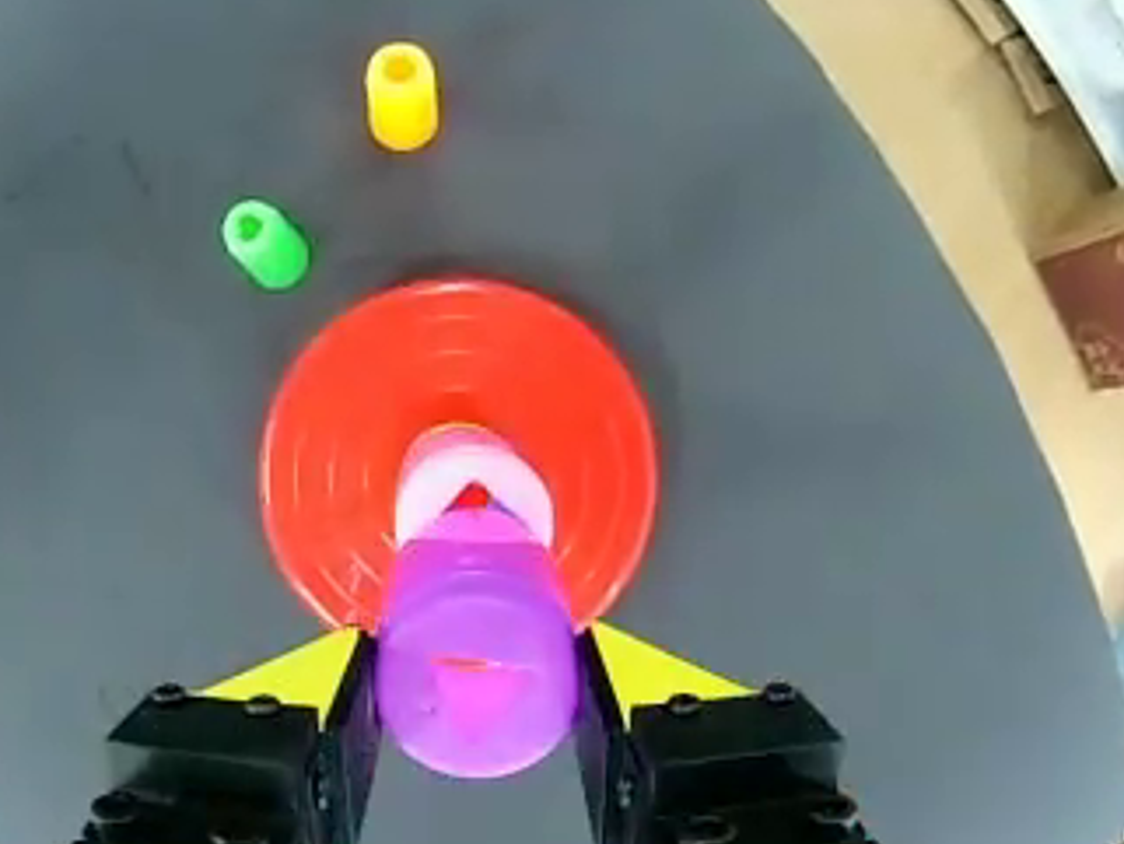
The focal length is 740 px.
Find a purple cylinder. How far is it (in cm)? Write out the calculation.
Location: (477, 628)
Edge pixels: (379, 642), (572, 642)
Size in pixels = 572 − 379 = 193 px
True size ≈ 3.3 cm
Depth = focal length × true size ÷ size in pixels = 740 × 3.3 ÷ 193 = 12.7 cm
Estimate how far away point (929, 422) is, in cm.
34.5
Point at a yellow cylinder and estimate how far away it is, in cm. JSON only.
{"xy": [397, 78], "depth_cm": 30.0}
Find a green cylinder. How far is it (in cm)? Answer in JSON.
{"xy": [267, 243], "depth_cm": 28.2}
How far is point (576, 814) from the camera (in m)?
0.316
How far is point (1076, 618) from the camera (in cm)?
34.3
